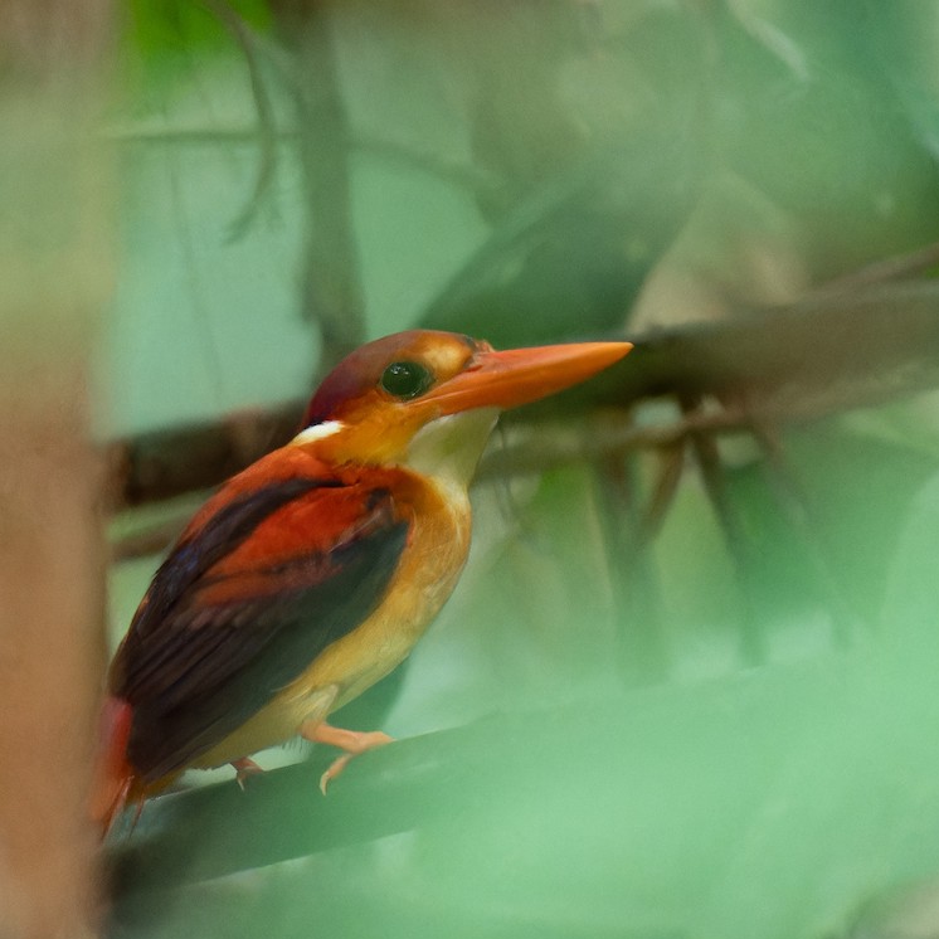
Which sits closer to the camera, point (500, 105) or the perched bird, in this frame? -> The perched bird.
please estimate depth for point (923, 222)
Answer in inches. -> 17.0 in.
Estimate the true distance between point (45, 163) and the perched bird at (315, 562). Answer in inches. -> 3.4 in.
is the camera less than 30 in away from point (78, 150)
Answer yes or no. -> Yes.
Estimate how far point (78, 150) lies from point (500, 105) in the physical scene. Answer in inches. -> 3.2 in.
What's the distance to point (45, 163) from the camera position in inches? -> 16.0 in.
